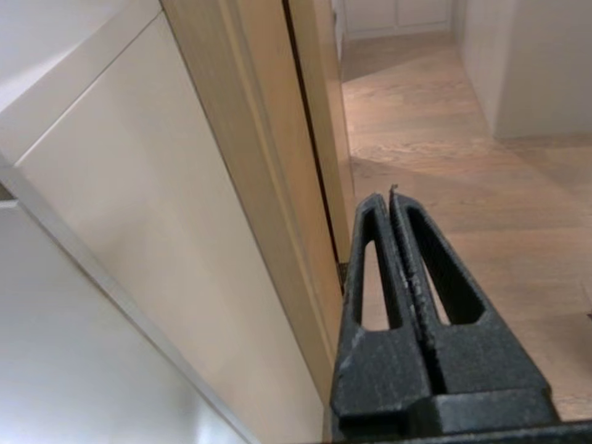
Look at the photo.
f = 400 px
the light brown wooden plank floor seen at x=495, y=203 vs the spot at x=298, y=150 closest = spot at x=298, y=150
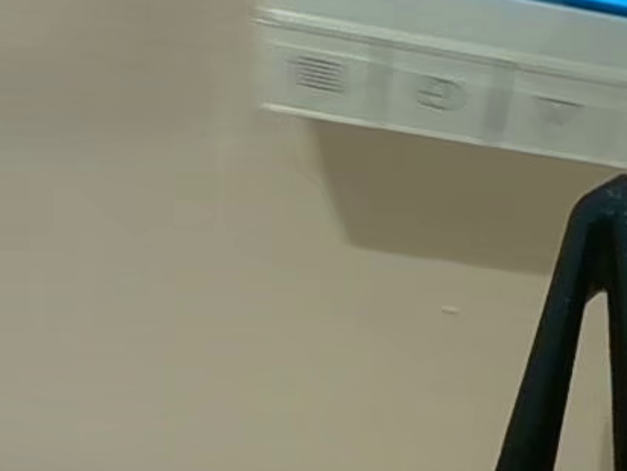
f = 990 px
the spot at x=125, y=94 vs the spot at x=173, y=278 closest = spot at x=125, y=94
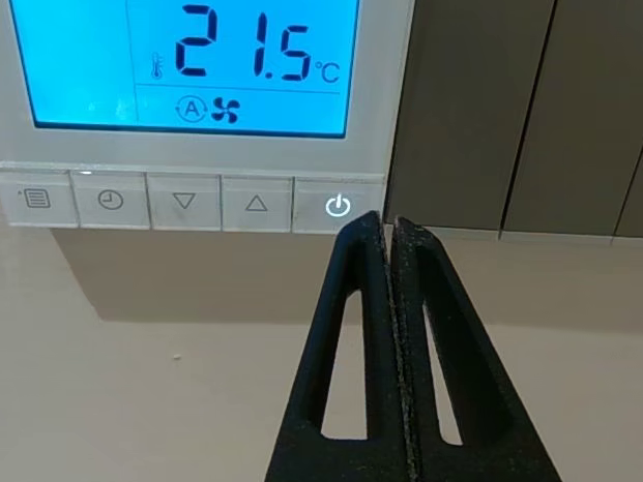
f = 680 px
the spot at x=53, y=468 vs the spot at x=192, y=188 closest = spot at x=192, y=188
